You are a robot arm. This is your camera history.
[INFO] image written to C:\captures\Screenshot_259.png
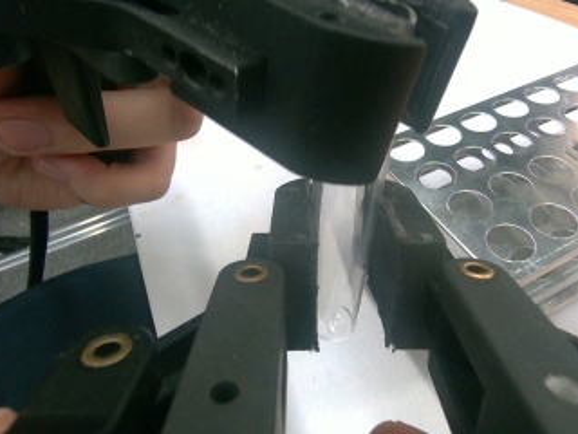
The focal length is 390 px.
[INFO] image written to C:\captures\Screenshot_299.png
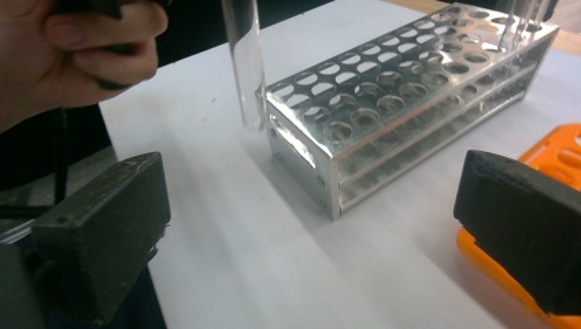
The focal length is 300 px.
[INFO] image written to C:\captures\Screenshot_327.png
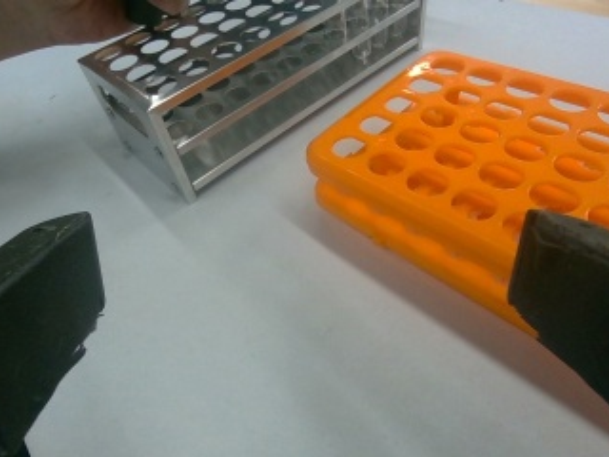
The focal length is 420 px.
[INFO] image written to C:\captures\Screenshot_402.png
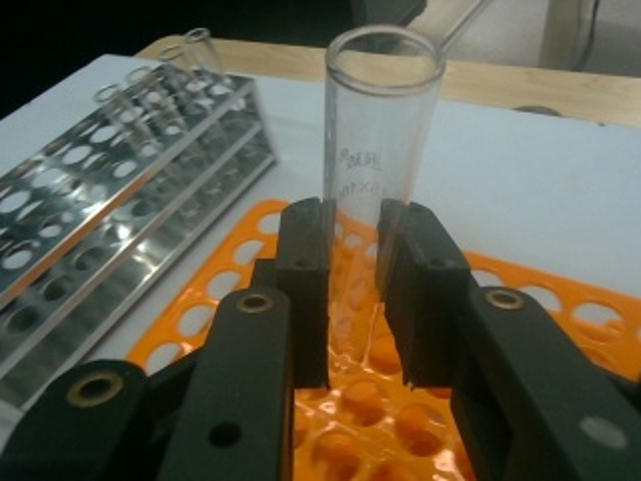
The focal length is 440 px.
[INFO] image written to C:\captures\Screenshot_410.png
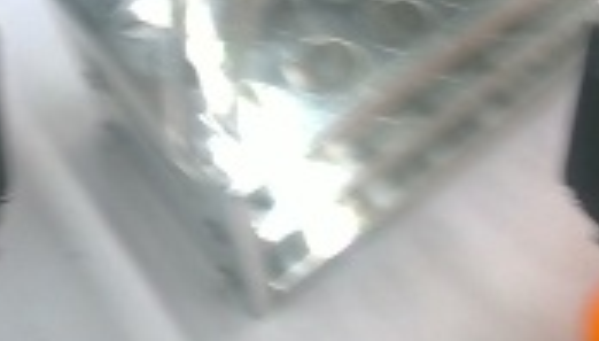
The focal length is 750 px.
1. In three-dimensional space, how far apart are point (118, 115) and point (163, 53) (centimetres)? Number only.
5.0
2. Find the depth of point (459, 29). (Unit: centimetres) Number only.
19.5
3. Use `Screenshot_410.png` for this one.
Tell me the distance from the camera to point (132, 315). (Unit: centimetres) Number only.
23.5
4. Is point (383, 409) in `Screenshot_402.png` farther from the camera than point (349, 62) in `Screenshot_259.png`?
yep
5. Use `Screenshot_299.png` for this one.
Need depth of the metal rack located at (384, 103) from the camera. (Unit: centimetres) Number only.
21.4
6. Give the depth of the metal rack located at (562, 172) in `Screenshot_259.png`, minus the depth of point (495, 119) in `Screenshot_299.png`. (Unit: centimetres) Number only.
-11.5
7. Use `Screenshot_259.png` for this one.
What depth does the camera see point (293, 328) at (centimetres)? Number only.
8.3
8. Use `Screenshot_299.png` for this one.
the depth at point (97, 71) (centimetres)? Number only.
17.6
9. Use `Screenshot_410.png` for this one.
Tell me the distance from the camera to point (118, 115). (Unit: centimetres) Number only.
23.8
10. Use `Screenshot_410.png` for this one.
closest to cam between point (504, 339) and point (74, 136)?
point (504, 339)
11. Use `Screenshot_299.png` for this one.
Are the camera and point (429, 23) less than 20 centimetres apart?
nope
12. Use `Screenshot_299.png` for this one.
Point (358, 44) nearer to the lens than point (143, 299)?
nope
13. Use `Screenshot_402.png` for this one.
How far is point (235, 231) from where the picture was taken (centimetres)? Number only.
23.9
